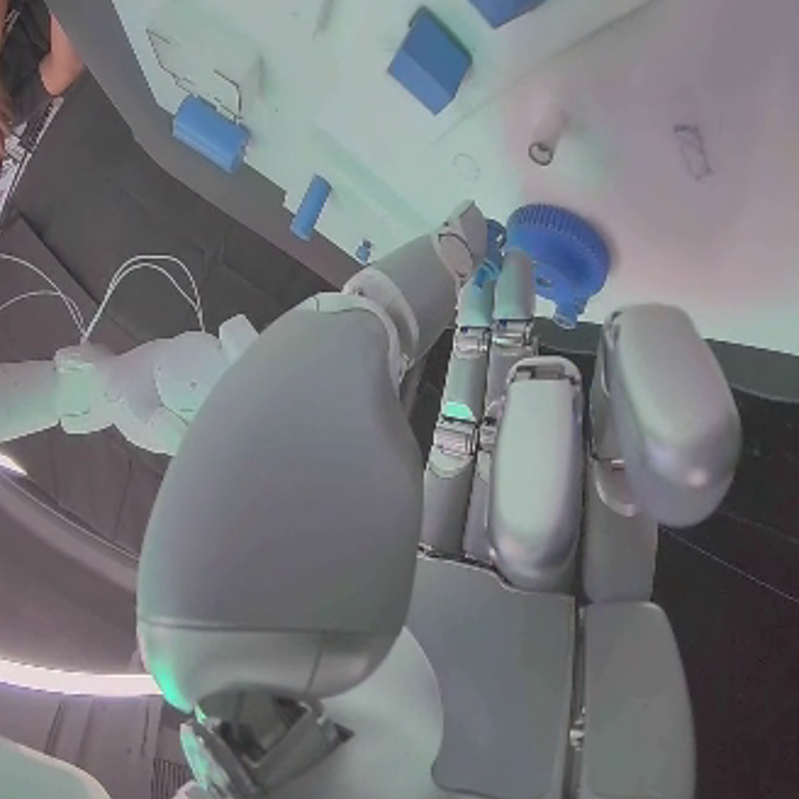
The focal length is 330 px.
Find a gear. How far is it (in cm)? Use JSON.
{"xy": [554, 244], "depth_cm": 13.8}
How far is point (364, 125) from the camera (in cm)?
15.7
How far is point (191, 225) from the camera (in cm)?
108.9
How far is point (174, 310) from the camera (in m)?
1.123
